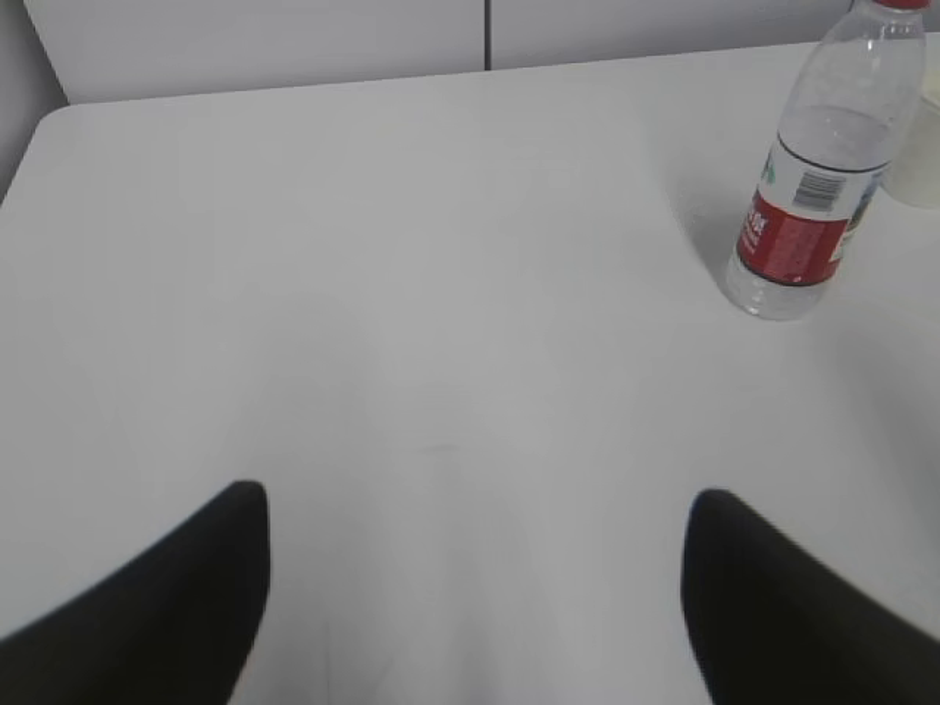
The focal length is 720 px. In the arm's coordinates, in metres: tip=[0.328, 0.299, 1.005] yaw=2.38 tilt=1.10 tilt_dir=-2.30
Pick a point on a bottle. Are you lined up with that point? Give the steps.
Bottle: at (817, 169)
Where the gripper would land if lowered straight down: below the image
Error right in the image ≈ 0.172 m
Error up in the image ≈ 0.265 m
Image right, in the arm's axes = (cos(yaw), sin(yaw)) = (cos(2.38), sin(2.38)) = (-0.724, 0.690)
Image up, in the arm's axes = (-sin(yaw), cos(yaw)) = (-0.690, -0.724)
Move = error right × image right + error up × image up = 0.172 × (-0.724, 0.690) + 0.265 × (-0.690, -0.724) = (-0.307, -0.073) m
Goal = tip + move = (0.328, 0.299) + (-0.307, -0.073) = (0.021, 0.226) m
Distance to move = √((-0.307)² + (-0.073)²) = 0.316 m
Lined up (within 0.02 m)? 0.316 ≥ 0.02, so no
